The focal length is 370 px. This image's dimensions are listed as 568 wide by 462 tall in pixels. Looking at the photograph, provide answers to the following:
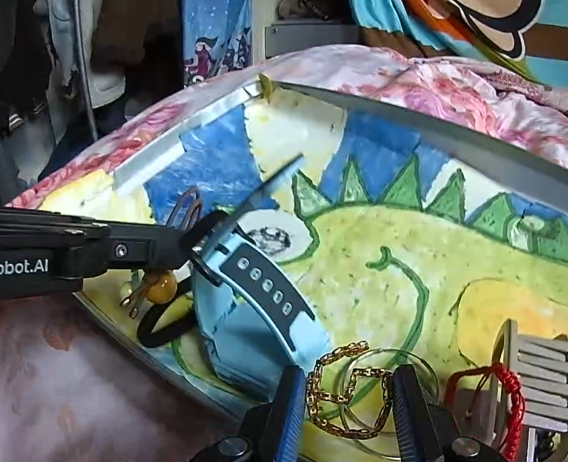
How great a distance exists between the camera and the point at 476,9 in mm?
1050

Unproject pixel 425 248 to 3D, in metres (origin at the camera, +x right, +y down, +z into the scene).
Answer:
(0.085, 0.009, 0.213)

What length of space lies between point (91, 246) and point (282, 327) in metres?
0.075

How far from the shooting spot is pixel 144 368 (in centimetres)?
17.0

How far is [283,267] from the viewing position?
211 millimetres

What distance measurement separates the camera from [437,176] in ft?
0.839

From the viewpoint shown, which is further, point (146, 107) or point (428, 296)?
point (146, 107)

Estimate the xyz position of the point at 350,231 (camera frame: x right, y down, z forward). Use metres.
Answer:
(0.041, 0.000, 0.228)

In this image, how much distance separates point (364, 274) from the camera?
202 millimetres

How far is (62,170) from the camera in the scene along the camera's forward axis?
38.4cm

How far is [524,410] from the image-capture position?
84mm

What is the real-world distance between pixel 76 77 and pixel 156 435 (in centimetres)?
104.4

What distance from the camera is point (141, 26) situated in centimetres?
84.4

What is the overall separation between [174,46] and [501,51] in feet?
3.537

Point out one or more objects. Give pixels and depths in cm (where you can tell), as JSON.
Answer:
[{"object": "red cord bracelet", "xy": [493, 382]}, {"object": "dark strap", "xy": [262, 285], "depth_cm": 13.4}, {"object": "clear glass dish", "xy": [369, 391]}, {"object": "black hair tie", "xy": [165, 324]}, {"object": "small grey slatted stand", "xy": [547, 388], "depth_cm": 9.3}]

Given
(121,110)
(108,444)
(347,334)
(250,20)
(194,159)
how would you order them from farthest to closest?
(250,20)
(121,110)
(194,159)
(347,334)
(108,444)

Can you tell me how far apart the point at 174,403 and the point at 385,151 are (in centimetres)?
23.2

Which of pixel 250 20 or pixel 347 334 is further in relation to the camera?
pixel 250 20
